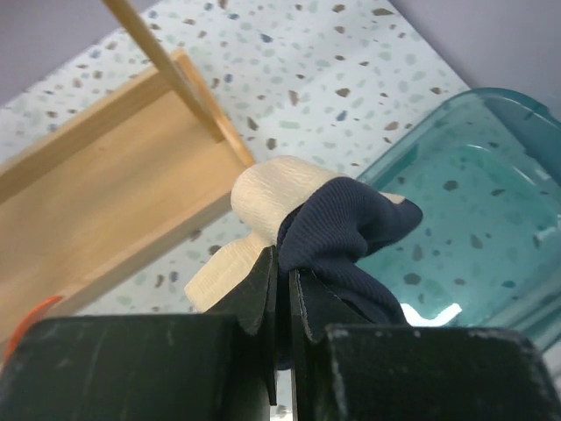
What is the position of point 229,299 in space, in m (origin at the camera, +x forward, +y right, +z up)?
(0.090, -0.015, -0.022)

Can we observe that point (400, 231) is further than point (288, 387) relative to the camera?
No

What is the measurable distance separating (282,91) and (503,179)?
333mm

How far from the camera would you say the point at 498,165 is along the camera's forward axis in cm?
45.6

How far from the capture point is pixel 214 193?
45.2cm

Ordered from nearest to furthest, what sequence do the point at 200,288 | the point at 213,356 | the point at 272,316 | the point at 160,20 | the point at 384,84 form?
the point at 213,356 < the point at 272,316 < the point at 200,288 < the point at 384,84 < the point at 160,20

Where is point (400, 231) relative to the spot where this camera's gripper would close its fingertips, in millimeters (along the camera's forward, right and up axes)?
(33, 61, 10)

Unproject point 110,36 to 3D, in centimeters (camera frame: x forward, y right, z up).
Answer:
(59.5, -31.0, 31.3)

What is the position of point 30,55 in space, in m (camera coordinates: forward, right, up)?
(0.557, -0.420, 0.261)

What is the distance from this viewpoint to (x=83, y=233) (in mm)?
517

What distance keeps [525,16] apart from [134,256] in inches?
21.00

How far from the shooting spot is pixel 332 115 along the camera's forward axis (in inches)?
19.88

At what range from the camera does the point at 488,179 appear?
0.454m

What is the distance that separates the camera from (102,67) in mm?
584

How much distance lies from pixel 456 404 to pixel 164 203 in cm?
51.9

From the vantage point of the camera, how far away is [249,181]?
15.0cm

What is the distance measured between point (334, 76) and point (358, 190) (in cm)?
42.6

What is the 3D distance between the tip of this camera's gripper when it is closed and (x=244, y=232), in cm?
34.2

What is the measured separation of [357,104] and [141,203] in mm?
351

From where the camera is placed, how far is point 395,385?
30 mm

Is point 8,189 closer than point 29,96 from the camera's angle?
Yes

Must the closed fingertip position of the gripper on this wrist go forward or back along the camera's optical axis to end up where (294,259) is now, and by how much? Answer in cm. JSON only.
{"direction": "back", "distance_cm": 3.0}

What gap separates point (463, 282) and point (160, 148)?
0.466 meters

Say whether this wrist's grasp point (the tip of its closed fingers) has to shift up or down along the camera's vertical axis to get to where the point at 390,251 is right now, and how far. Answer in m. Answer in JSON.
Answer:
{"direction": "down", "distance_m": 0.029}

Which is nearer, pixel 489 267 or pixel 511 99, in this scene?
pixel 511 99

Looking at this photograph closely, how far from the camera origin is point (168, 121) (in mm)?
536

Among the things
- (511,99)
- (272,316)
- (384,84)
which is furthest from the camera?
(384,84)
